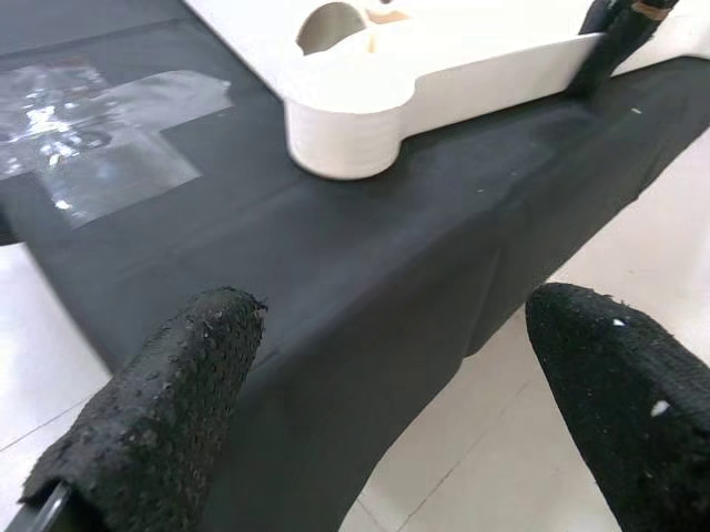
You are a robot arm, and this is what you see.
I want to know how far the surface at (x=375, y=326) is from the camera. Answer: It's about 0.211 metres away.
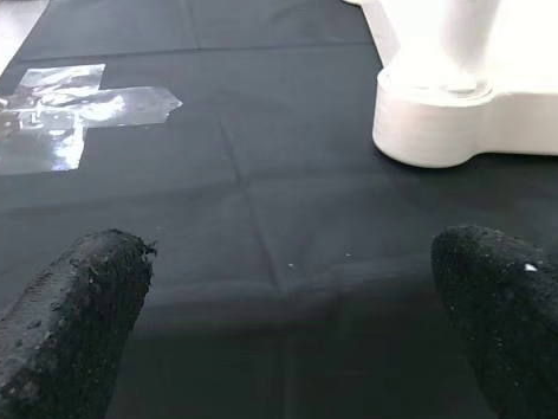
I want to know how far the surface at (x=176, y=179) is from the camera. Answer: It's about 0.218 metres away.
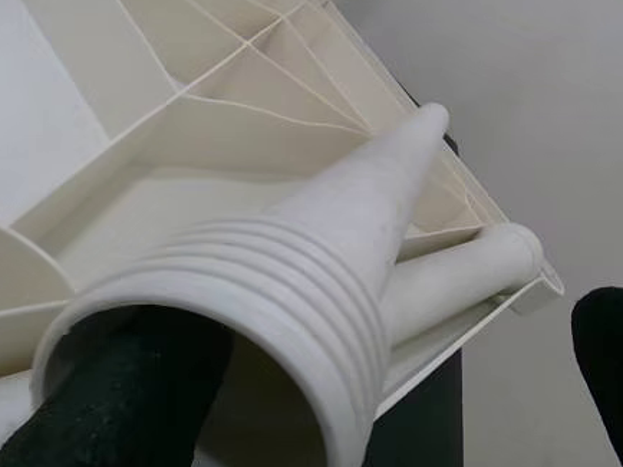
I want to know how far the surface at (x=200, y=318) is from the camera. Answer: It's about 0.076 metres away.
